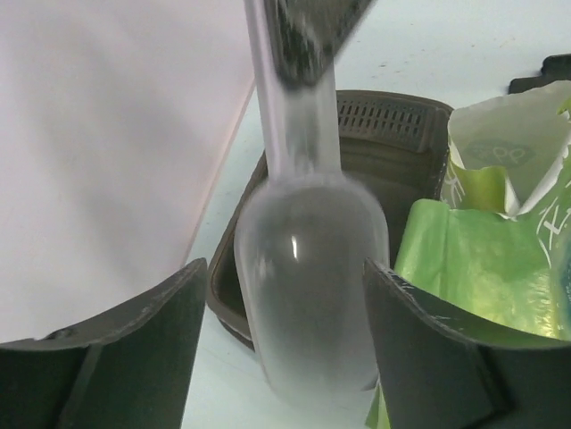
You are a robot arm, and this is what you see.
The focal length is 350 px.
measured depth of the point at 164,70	502mm
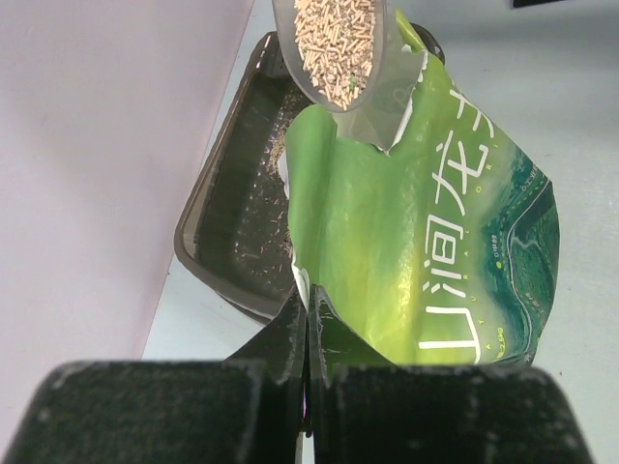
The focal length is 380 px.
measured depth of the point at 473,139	222mm
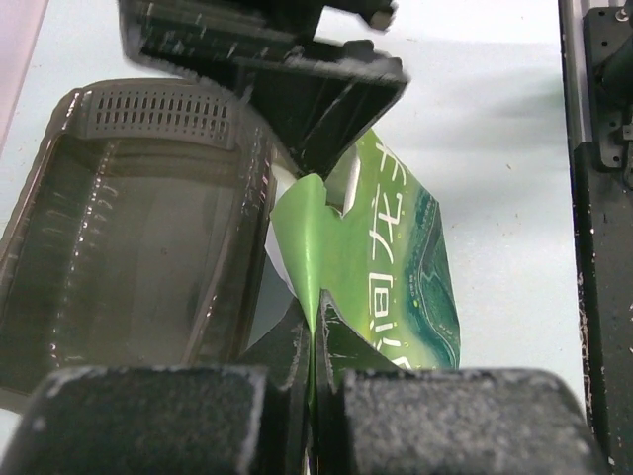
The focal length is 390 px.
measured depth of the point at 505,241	404mm
